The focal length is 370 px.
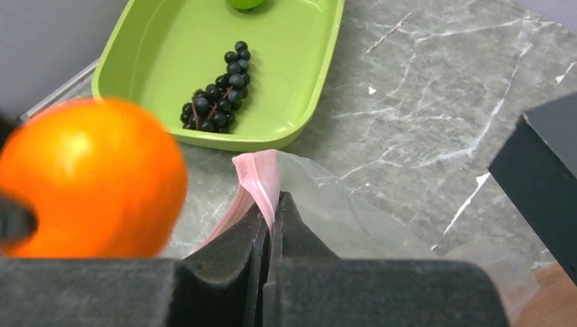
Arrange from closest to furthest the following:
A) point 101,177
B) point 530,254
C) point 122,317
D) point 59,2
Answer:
point 122,317, point 101,177, point 530,254, point 59,2

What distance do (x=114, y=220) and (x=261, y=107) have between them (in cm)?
37.3

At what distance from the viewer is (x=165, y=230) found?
0.15 metres

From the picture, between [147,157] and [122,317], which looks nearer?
[122,317]

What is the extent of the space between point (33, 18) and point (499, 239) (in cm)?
65.1

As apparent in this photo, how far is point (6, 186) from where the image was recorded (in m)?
0.14

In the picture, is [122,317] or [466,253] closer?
[122,317]

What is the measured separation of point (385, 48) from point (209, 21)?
0.27 m

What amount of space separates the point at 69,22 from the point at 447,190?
567 millimetres

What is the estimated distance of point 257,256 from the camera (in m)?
0.08

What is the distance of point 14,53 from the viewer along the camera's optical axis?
49.9cm

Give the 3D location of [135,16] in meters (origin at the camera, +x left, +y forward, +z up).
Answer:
(0.209, 0.497, 0.201)

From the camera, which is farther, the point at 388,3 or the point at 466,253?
the point at 388,3

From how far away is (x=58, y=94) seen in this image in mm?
552

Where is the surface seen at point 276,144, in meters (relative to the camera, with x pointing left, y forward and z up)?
(0.014, 0.408, 0.021)

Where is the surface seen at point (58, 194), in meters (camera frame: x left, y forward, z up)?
(0.083, 0.133, -0.011)

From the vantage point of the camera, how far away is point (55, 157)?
13.4 centimetres

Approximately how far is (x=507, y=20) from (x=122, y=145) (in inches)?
23.21

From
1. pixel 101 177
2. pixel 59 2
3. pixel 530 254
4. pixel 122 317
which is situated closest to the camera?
pixel 122 317

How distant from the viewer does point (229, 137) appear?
395 millimetres

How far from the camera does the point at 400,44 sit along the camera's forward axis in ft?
1.74

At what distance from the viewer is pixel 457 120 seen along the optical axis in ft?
1.55

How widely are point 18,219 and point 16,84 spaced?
1.680 ft
